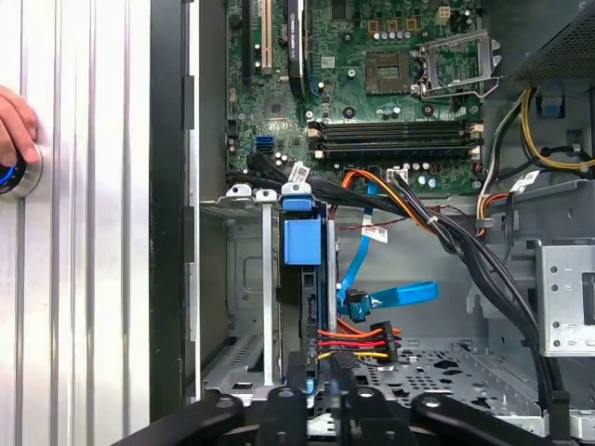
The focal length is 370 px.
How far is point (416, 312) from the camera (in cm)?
36.3
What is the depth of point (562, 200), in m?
0.233
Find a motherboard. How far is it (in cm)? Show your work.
Pixel: (336, 81)
Edge pixels: (228, 97), (480, 97)
Apparent size = 480 - 228 = 252 px
Physical size ≈ 24.1 cm
Depth = focal length * physical size / apparent size = 370 * 24.1 / 252 = 35.4 cm
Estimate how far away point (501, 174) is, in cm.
35.3
